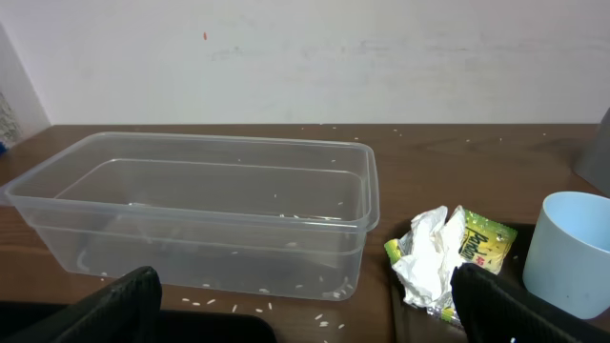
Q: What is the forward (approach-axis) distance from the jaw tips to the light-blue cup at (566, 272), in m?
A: 0.104 m
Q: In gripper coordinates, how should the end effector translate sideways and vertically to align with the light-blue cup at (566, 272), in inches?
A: 7.7 in to the right and 3.8 in down
